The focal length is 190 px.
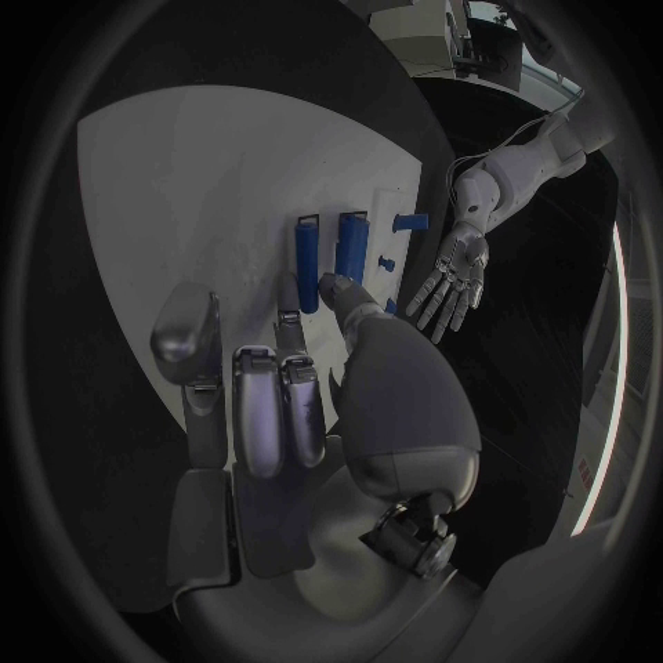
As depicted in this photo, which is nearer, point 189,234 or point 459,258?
point 189,234

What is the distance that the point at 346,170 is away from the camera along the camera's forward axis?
0.144 meters

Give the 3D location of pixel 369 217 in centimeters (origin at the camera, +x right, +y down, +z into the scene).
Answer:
(4.8, -10.2, 19.2)

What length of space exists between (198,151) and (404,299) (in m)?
0.445

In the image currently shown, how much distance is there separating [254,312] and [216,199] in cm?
7.0

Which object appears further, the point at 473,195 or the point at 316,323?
the point at 473,195

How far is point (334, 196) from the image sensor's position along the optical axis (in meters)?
0.147

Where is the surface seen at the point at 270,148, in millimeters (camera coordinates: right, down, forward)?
(-36, -93, 93)

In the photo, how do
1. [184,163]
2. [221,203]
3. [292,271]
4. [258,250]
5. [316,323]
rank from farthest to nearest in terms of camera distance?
1. [316,323]
2. [292,271]
3. [258,250]
4. [221,203]
5. [184,163]

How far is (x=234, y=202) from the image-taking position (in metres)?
0.092

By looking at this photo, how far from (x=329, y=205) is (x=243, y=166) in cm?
7.9

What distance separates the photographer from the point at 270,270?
130 mm

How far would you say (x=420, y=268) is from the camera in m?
0.467

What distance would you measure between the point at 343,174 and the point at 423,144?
0.244m

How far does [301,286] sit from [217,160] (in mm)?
90

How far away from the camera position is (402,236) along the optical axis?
0.286 meters

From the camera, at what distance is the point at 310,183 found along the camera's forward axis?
12.5cm

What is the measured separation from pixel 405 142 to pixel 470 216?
21.0 cm

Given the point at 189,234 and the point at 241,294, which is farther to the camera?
the point at 241,294

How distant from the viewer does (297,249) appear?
0.124m

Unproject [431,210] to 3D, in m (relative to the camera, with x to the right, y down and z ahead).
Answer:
(0.264, -0.243, 0.390)

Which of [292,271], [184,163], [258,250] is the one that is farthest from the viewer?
[292,271]

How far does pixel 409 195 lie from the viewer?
10.09 inches
